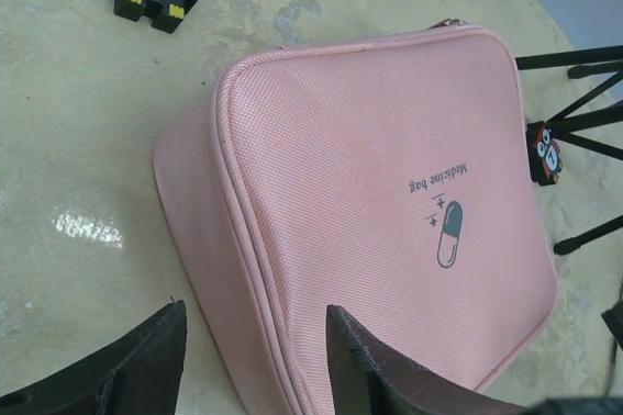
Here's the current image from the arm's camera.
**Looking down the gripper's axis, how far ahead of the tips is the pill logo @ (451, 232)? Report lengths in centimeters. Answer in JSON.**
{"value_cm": 9.0}

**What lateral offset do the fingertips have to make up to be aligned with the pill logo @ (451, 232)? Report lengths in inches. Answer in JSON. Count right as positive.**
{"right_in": 4.4}

